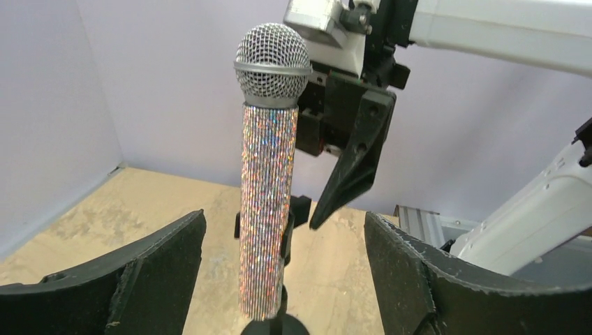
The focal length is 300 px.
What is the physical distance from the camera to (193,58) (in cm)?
62.7

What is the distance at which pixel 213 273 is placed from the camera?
530mm

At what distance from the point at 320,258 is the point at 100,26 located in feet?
2.202

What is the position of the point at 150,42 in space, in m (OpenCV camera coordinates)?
(-0.318, -0.270, 0.628)

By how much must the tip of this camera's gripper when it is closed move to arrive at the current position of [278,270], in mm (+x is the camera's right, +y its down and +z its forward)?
(-10, 57, 94)

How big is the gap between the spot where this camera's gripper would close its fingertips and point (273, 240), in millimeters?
88

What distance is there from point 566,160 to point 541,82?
0.318 metres

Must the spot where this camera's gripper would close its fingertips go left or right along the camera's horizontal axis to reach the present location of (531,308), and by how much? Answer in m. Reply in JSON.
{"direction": "right", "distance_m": 0.043}

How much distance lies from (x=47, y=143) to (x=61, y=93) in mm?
106

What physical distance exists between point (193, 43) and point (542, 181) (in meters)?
0.620

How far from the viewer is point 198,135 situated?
2.376 ft

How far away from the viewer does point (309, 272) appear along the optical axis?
549 mm

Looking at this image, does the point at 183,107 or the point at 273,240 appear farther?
the point at 183,107

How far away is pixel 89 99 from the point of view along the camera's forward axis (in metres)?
0.683

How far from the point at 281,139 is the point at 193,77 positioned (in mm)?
527

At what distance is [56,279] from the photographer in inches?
2.81

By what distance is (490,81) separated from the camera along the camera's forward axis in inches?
20.78

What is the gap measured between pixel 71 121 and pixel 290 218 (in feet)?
2.138

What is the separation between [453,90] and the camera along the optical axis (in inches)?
21.63

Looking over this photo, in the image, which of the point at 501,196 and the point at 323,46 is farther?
the point at 501,196

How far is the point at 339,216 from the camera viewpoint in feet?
2.248

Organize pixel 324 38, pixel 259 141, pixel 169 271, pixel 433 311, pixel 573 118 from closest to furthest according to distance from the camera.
1. pixel 433 311
2. pixel 169 271
3. pixel 259 141
4. pixel 324 38
5. pixel 573 118

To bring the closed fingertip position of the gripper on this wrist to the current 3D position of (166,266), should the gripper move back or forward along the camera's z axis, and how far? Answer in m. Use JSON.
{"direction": "back", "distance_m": 0.045}

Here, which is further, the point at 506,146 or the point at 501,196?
the point at 501,196

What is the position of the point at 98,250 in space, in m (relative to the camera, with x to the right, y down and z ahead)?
(-0.378, 0.150, 0.556)

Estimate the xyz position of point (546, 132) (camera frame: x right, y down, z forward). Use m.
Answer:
(0.459, -0.070, 0.552)

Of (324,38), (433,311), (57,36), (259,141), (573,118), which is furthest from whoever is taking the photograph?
(57,36)
